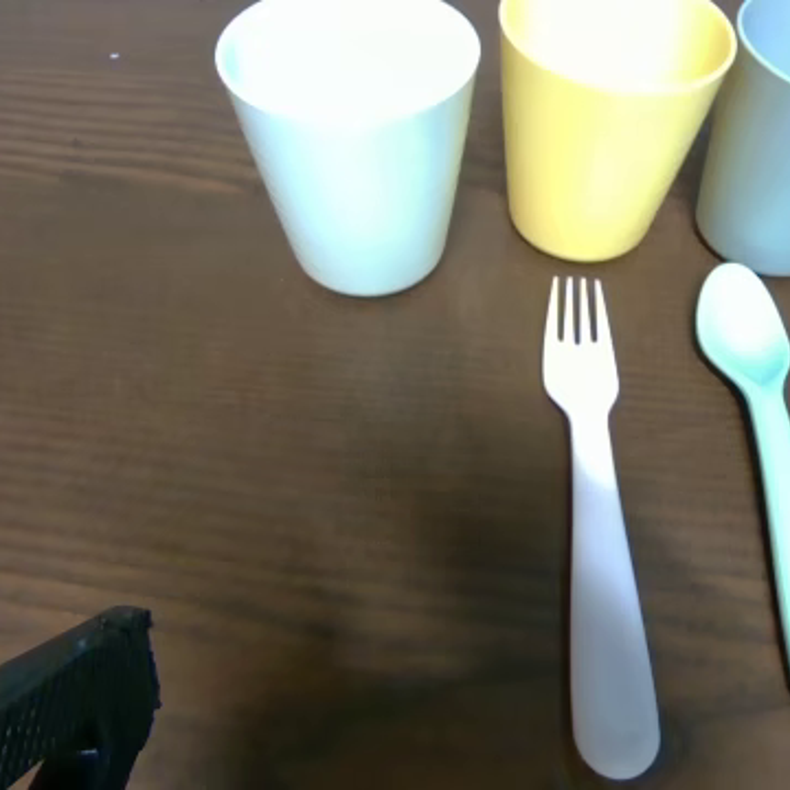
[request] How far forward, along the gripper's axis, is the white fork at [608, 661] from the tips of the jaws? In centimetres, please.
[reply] It's 7.0 centimetres.
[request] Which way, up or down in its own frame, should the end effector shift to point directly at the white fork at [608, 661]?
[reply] Move down.
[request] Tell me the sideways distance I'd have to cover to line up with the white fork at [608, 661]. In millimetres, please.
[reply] Should be 34 millimetres to the right.
